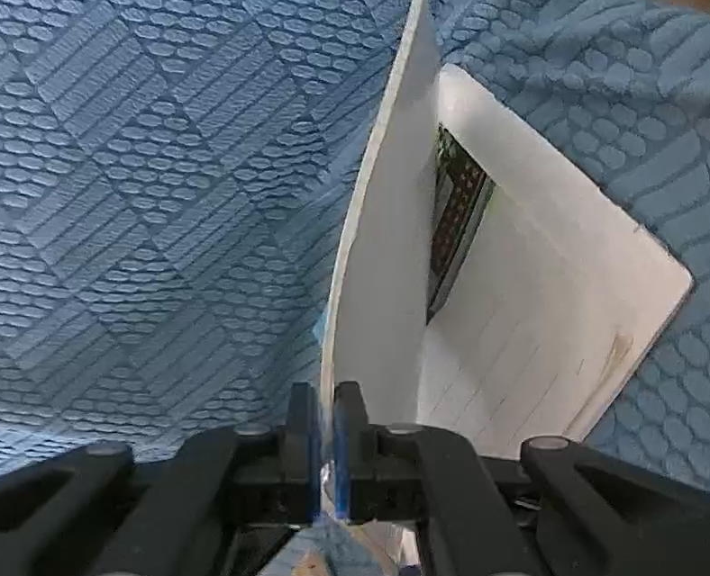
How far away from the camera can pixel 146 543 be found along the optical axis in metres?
0.064

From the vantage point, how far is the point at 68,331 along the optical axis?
40.1 centimetres

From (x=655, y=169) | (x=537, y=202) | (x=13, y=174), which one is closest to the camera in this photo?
(x=655, y=169)

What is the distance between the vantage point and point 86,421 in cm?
43.2

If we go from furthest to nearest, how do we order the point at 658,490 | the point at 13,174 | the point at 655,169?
the point at 13,174 → the point at 655,169 → the point at 658,490

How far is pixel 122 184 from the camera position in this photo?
367mm

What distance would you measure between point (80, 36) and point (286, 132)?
0.135m

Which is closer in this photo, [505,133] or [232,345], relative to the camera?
[505,133]

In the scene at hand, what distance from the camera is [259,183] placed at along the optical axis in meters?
0.399

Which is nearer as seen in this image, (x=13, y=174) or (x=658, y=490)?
(x=658, y=490)

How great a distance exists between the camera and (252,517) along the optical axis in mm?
91

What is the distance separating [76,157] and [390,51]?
0.195m

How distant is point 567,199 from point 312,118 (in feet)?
0.597

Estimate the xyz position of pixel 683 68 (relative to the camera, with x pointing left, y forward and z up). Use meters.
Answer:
(-0.122, 0.212, 0.078)

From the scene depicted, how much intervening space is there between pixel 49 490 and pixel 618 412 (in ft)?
0.686

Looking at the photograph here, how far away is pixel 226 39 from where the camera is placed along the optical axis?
1.129 feet

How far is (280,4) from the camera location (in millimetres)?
340

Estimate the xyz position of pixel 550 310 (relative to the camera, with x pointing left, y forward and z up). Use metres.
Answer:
(-0.081, 0.264, -0.010)

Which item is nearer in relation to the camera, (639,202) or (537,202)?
(639,202)

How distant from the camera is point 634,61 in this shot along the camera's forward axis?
9.15 inches

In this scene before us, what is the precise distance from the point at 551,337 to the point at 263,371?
0.249 m

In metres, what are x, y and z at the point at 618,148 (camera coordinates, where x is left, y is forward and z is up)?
(-0.104, 0.241, 0.053)

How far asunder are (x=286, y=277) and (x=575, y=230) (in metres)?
0.227
